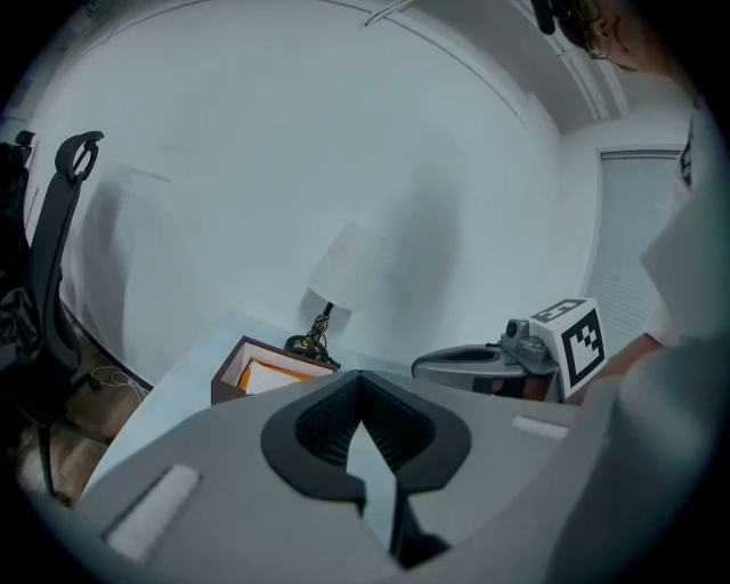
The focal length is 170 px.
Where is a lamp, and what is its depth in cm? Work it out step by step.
Location: (348, 273)
Opposite edges: (309, 280), (359, 305)
Span in pixels = √((359 − 309)² + (305 − 280)²) = 56 px
Actual span ≈ 12.2 cm
Distance = focal length × actual span ÷ span in pixels = 170 × 12.2 ÷ 56 = 37.0 cm
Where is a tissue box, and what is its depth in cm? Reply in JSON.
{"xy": [249, 351], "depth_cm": 28.2}
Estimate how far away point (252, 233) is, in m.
0.429
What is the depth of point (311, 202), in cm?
44.4
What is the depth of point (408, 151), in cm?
45.2
